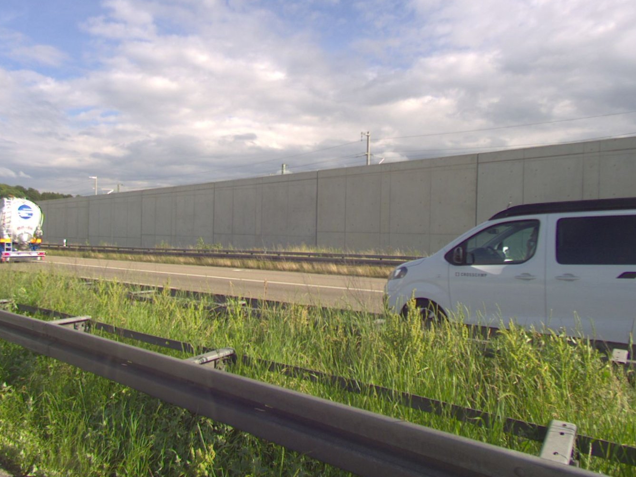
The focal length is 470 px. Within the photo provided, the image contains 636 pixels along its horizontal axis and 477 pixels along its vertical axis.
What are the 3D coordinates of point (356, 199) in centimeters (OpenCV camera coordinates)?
(227, -228, 2871)

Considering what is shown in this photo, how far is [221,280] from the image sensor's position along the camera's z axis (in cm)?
1828

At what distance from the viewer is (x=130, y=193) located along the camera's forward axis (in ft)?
142

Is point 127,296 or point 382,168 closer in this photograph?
point 127,296

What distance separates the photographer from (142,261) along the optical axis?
31284 millimetres

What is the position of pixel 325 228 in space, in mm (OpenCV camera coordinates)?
(401, -649, 30099)

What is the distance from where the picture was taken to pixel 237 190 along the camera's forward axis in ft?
114

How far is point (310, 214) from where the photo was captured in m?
30.8

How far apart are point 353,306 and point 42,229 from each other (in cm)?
2204

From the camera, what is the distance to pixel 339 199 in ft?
96.6

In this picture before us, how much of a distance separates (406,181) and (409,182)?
8.4 inches

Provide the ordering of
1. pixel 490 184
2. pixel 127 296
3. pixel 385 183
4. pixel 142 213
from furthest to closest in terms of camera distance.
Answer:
1. pixel 142 213
2. pixel 385 183
3. pixel 490 184
4. pixel 127 296

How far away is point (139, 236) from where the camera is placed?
42.4 metres

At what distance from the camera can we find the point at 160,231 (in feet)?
133

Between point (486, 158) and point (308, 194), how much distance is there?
36.8 ft

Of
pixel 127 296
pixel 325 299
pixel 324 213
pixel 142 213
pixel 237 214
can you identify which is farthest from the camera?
pixel 142 213

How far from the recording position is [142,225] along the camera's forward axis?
138ft

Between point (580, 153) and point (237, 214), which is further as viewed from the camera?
point (237, 214)

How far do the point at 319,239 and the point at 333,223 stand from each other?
4.74ft

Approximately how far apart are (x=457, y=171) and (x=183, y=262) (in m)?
16.6

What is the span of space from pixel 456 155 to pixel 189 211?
22.0m

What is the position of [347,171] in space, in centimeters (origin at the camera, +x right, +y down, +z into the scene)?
(174, -397, 2906)

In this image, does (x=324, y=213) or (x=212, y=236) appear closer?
(x=324, y=213)
